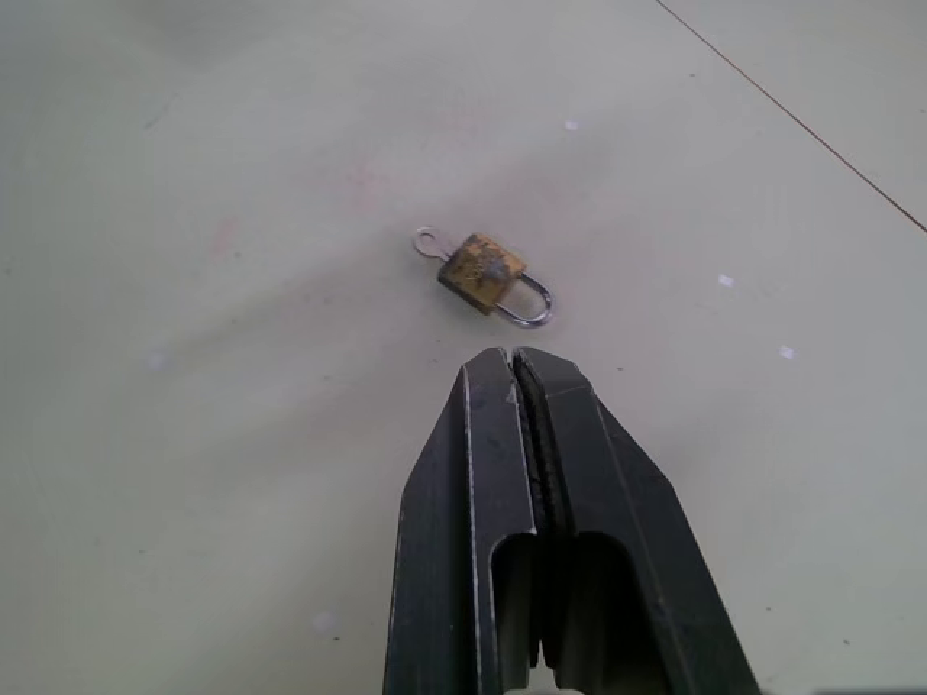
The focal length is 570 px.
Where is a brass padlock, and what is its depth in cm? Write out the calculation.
Position in the image: (481, 271)
Edges: (419, 230), (549, 317)
Size in the image = √((549 − 419)² + (317 − 230)²) = 156 px
Actual size ≈ 5.7 cm
Distance from the camera = focal length × actual size ÷ size in the image = 570 × 5.7 ÷ 156 = 20.8 cm
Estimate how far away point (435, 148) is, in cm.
22.9
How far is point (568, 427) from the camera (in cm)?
7.0
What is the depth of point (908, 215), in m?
0.259
